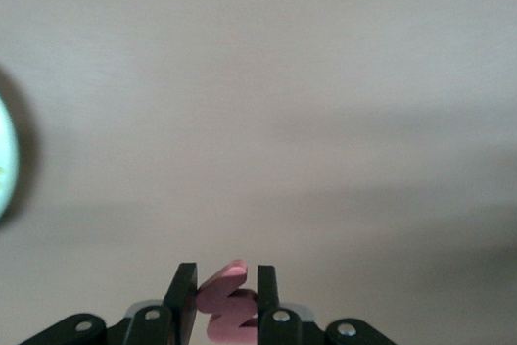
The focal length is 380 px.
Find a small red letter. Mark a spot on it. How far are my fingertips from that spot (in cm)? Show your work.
Where the fingertips would meet: at (225, 297), depth: about 16.4 cm
Small red letter: at (225, 302), depth: about 15.6 cm
Forward = object depth - fingertip depth = 15.6 - 16.4 = -0.8 cm
Right of the fingertips: about 0.0 cm
Down from the fingertips: about -0.1 cm
Straight-line distance = sqrt(forward^2 + right^2 + down^2) = sqrt((-0.8)^2 + 0.0^2 + (-0.1)^2) = 0.8 cm
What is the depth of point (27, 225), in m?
0.37
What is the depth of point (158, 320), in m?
0.12
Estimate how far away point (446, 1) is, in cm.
35.2
